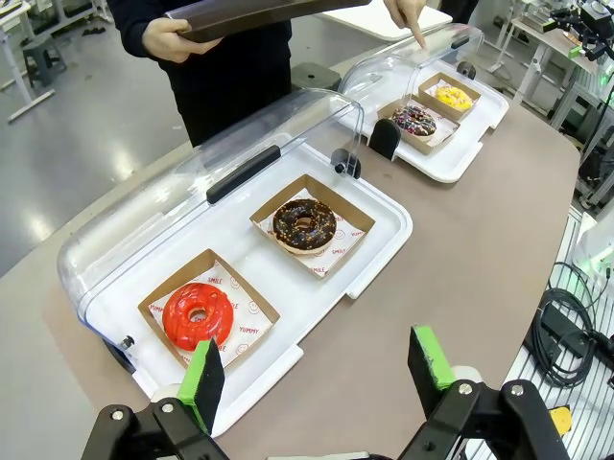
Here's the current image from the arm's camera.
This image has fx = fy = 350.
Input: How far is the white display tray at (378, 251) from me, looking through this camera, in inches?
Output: 20.3 inches
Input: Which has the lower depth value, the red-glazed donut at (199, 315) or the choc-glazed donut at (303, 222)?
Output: the red-glazed donut
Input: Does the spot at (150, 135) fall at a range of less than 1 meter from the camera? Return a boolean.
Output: false
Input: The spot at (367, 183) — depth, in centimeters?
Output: 56.4 centimeters
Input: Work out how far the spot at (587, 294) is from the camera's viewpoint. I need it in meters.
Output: 0.664 meters
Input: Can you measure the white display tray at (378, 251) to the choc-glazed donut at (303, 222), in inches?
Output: 4.8 inches
